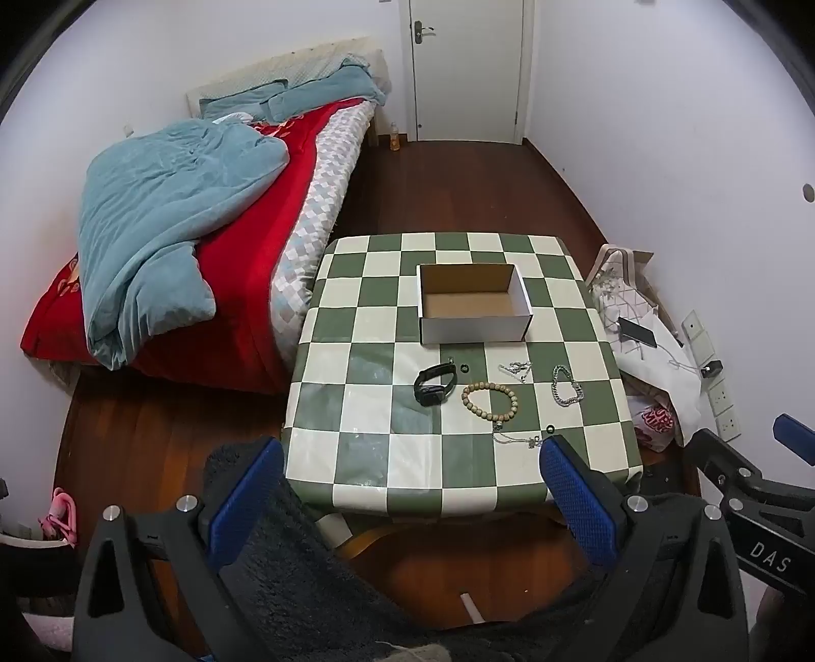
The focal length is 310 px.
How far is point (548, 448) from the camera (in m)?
0.101
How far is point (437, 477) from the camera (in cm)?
40.1
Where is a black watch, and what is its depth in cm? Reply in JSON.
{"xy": [433, 385], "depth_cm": 44.9}
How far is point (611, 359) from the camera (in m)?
0.487
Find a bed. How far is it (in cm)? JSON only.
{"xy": [214, 214], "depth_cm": 62.7}
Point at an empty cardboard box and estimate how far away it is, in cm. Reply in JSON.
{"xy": [473, 304], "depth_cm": 56.6}
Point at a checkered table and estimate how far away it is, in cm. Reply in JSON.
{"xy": [356, 407], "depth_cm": 46.5}
